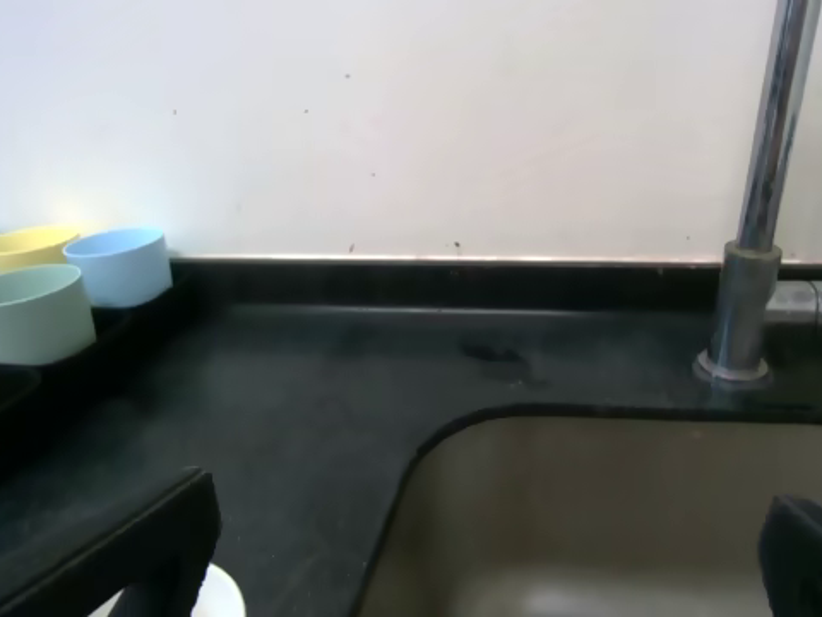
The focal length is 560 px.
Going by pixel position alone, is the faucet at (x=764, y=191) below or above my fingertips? Above
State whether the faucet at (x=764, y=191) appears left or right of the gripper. Right
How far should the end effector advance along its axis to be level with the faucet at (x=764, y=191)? About 317 millimeters
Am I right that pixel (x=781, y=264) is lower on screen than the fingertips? No
